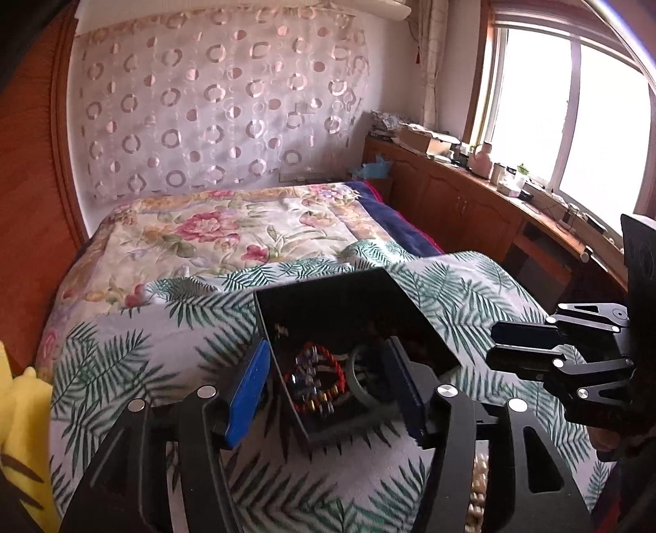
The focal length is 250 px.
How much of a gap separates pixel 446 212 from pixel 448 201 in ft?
0.220

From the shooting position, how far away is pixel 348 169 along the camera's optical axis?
1.913 metres

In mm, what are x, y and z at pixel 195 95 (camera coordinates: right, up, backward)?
(-915, 1273, -1224)

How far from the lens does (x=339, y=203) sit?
1207mm

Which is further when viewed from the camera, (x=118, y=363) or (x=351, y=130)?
(x=351, y=130)

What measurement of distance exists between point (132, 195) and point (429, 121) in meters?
2.431

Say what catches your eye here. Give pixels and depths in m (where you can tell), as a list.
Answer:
- yellow cloth (21, 414)
- black open jewelry box (361, 312): 0.253 m
- grey-green bangle (359, 381)
- red beaded bracelet (318, 381)
- wooden counter (472, 197): 1.219 m
- floral quilt (230, 234): 0.887 m

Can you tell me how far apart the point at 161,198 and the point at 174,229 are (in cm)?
34.8

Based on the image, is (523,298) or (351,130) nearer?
(523,298)

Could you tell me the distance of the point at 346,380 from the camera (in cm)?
18.8

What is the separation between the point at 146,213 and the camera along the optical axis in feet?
3.010

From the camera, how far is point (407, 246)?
3.137ft

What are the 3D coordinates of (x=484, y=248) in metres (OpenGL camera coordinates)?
(0.888, 0.172, -1.220)

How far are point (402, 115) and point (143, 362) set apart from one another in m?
2.473

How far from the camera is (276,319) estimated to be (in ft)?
0.732

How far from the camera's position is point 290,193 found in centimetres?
123.3

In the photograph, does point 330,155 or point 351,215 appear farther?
point 330,155

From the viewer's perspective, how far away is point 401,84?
168.8cm
